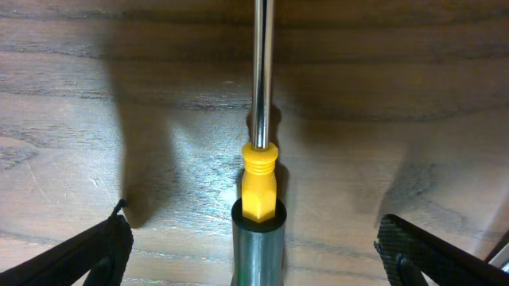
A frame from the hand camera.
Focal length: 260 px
1. Horizontal and vertical move so the jaws point at the screwdriver at 258,210 in mm? Positive means right and down.
[2, -20]
